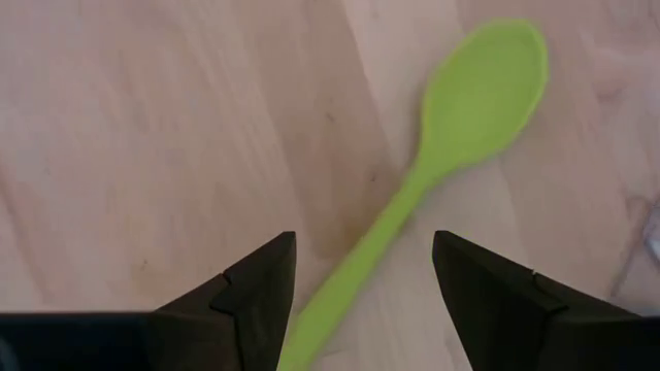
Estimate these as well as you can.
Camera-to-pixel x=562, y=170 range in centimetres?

15.0 cm

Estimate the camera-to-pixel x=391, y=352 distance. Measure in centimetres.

16.1 cm

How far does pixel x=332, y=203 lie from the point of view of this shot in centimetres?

15.8 cm

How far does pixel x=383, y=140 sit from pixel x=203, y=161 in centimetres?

8.6 cm

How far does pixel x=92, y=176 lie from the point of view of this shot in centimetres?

16.5 cm

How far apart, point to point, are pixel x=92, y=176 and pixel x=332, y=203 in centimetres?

12.0 cm

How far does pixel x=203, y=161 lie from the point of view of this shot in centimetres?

16.1 cm

